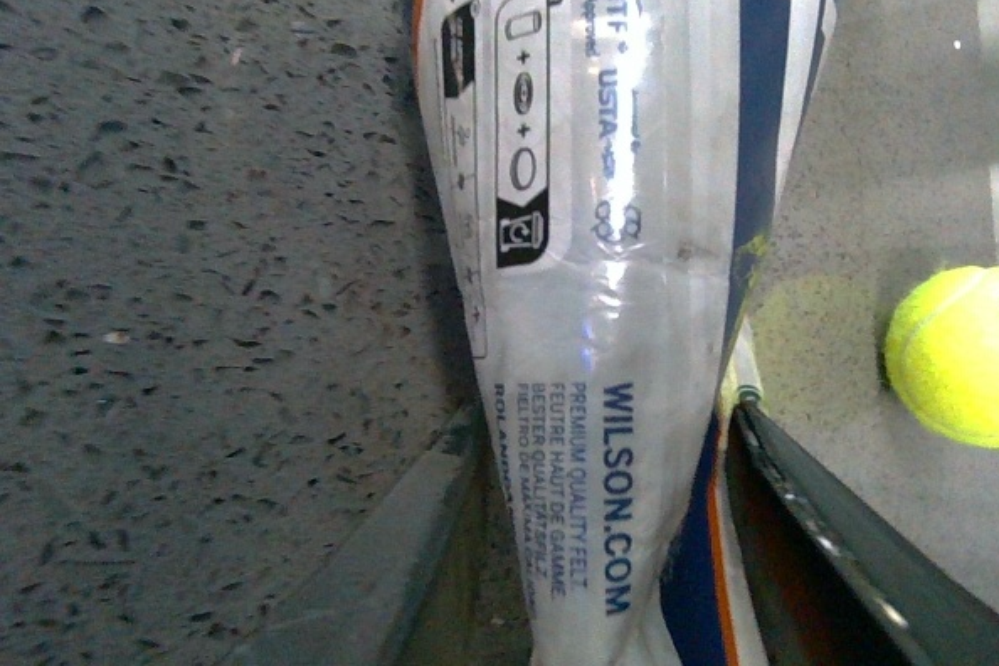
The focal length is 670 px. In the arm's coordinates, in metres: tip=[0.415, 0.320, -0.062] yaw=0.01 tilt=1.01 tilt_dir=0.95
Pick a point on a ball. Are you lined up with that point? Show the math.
Ball: at (981, 342)
Going straight down, the gripper lands at: (591, 420)
Offset right in the image ≈ 0.185 m
Offset up in the image ≈ 0.029 m
Image right, in the arm's axes = (cos(yaw), sin(yaw)) = (cos(0.01), sin(0.01)) = (1.000, 0.010)
Image up, in the arm's axes = (-sin(yaw), cos(yaw)) = (-0.010, 1.000)
Move = offset right × image right + offset up × image up = 0.185 × (1.000, 0.010) + 0.029 × (-0.010, 1.000) = (0.185, 0.031) m
New position = tip + move = (0.415, 0.320) + (0.185, 0.031) = (0.600, 0.351) m
Distance to move = √(0.185² + 0.031²) = 0.188 m
Lined up (within 0.02 m)? 0.188 ≥ 0.02, so no
